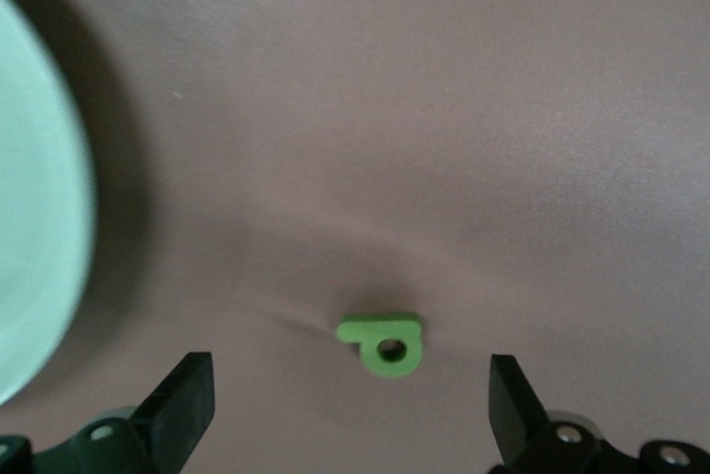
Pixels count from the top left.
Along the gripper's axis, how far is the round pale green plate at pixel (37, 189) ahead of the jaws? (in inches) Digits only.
0.7
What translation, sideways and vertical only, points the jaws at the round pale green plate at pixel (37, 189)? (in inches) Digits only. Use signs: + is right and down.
(-4.6, -2.6)
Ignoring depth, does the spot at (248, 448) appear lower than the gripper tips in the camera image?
yes
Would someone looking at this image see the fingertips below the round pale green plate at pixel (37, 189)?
yes
